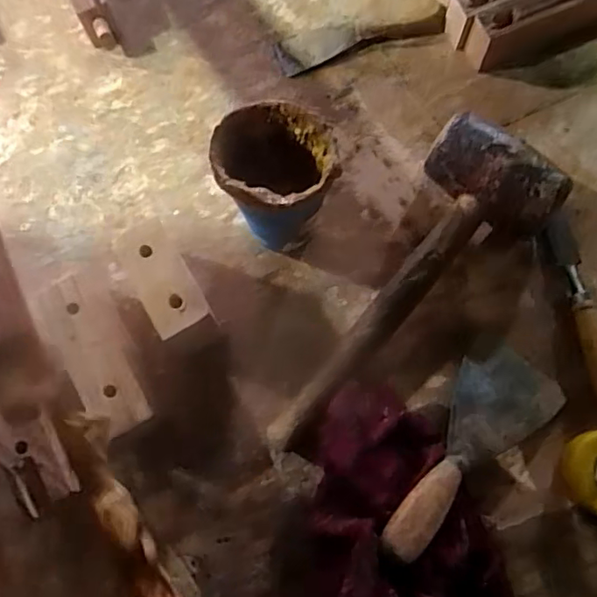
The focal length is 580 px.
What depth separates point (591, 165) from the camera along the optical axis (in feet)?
1.73

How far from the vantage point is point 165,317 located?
1.379ft

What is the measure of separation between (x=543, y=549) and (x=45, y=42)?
63.7cm

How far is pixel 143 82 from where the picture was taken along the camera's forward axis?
557mm

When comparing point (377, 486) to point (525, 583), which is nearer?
point (377, 486)

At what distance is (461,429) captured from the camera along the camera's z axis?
43.0 centimetres

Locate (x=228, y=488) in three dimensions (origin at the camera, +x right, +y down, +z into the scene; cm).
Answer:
(-5.5, 15.0, 45.5)

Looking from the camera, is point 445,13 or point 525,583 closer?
point 525,583

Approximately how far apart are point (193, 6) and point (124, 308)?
318 mm

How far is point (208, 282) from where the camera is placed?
510mm

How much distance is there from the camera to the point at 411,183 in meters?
0.53

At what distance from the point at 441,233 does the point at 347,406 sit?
160mm

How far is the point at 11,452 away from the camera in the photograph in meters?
0.42

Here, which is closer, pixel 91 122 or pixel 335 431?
pixel 335 431

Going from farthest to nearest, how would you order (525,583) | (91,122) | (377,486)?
(91,122)
(525,583)
(377,486)

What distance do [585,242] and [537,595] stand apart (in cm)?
29.2

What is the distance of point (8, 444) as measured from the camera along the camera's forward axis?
41.6 cm

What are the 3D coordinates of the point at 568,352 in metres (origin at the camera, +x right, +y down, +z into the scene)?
(0.224, 0.045, 0.477)

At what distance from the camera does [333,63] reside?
55.6cm

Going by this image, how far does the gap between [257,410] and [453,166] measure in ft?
0.84

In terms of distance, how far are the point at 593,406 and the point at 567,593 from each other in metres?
0.14

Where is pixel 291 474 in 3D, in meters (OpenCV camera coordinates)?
(-0.005, 0.139, 0.455)

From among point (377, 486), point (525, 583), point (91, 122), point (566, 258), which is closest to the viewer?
point (377, 486)
